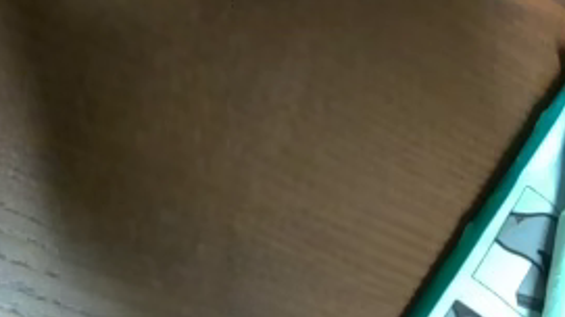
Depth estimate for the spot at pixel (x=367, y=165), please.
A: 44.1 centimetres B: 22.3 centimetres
B: 22.3 centimetres
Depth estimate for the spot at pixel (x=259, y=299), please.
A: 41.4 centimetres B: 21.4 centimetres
B: 21.4 centimetres
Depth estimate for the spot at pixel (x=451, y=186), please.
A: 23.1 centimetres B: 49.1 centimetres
A: 23.1 centimetres
